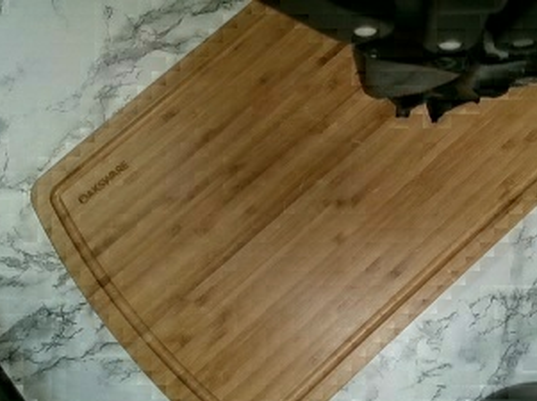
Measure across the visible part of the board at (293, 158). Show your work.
Actual size ~ 29.2 cm
Endpoints: (196, 50), (425, 304)
Size in the image = sqrt((425 - 196)**2 + (304 - 50)**2) = 342 px
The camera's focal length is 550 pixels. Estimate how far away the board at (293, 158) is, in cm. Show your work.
Distance = focal length * actual size / size in the image = 550 * 29.2 / 342 = 47.0 cm
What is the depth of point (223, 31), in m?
0.48
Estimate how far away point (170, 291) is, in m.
0.45
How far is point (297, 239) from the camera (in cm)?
45.0
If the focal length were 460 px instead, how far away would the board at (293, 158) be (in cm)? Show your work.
Distance = focal length * actual size / size in the image = 460 * 29.2 / 342 = 39.3 cm
